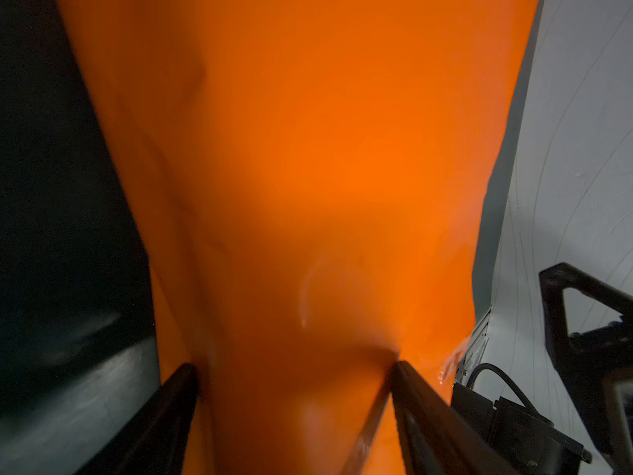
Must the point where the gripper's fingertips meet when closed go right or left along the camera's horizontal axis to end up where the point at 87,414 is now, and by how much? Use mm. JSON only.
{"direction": "left", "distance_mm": 73}

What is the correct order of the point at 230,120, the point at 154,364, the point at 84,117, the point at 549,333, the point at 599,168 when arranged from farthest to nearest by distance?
the point at 599,168 → the point at 549,333 → the point at 154,364 → the point at 84,117 → the point at 230,120

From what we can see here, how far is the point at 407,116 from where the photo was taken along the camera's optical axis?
6.8 centimetres

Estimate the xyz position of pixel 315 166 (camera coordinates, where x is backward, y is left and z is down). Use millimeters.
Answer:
(-59, 1, -15)

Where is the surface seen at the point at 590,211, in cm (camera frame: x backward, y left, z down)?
(-52.7, -49.1, -4.5)

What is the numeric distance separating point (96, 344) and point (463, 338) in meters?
0.151

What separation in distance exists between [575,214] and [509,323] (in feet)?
0.827

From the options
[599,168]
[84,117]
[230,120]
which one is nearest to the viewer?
[230,120]

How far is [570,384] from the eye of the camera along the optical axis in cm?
19.7

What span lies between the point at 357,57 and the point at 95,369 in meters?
0.123

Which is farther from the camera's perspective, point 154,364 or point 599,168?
point 599,168

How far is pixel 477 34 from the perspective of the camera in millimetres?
72

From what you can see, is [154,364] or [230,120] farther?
[154,364]

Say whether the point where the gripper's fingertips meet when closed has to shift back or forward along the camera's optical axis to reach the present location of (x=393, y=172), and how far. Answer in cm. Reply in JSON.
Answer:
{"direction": "back", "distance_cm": 2.6}

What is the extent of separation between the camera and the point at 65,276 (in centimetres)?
7.7

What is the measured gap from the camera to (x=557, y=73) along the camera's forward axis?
1.690ft

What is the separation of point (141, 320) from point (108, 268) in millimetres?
23

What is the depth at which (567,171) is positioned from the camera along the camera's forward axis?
0.535m

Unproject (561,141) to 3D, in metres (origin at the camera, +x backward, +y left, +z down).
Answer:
(-0.532, -0.451, -0.167)

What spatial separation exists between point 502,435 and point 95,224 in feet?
1.680

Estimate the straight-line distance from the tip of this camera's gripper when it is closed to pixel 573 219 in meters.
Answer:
0.668

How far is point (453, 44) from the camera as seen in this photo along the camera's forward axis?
0.068 metres

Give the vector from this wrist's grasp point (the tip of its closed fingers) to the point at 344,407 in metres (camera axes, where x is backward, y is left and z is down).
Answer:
(0.009, -0.018, 0.002)

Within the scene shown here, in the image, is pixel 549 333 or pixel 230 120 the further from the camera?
pixel 549 333

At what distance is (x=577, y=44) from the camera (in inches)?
19.45

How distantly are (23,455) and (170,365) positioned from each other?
0.159 feet

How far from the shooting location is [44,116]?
66 millimetres
